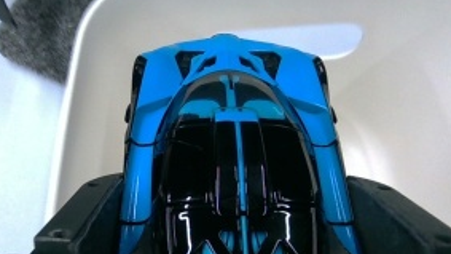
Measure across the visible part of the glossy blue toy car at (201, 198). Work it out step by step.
Actual span ≈ 5.7 cm
Opposite edges: (121, 198), (348, 198)
Span in the image = 348 - 121 = 227 px
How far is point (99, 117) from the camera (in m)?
0.145
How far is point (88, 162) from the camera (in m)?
0.134
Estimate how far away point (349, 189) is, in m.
0.088
